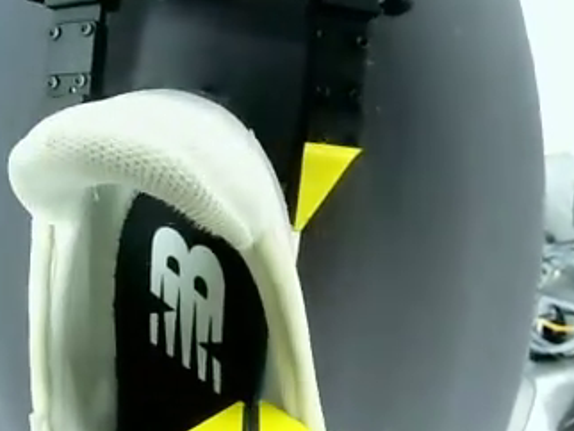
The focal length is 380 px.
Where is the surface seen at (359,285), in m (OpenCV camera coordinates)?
(0.035, 0.033, 0.176)

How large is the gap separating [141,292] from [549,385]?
98.3cm

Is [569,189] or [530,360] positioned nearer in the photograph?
[569,189]

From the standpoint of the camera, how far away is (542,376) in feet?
2.336

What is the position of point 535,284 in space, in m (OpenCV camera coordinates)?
(0.153, 0.036, 0.191)

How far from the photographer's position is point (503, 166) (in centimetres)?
18.6

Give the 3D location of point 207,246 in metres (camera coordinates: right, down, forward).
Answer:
(-0.027, 0.010, 0.126)

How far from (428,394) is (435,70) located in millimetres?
176

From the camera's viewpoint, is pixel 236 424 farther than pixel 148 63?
No

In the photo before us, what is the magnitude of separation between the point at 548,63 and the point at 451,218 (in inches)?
52.98

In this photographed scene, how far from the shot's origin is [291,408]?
0.327 ft

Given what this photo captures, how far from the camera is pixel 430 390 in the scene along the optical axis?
7.17 inches

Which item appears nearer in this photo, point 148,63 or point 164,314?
point 164,314

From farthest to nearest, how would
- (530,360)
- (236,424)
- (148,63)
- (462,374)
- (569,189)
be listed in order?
(530,360)
(569,189)
(462,374)
(148,63)
(236,424)

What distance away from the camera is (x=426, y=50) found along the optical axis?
0.180m

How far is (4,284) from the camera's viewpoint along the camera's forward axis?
0.153m

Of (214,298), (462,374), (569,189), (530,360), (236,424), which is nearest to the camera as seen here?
(236,424)

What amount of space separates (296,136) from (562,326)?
0.973 meters

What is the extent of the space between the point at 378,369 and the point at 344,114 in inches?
4.98

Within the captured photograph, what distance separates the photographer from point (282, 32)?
17.0 cm

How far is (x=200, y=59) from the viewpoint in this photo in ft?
0.544

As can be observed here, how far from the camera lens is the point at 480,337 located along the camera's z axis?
7.31 inches

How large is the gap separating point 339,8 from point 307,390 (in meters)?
0.123
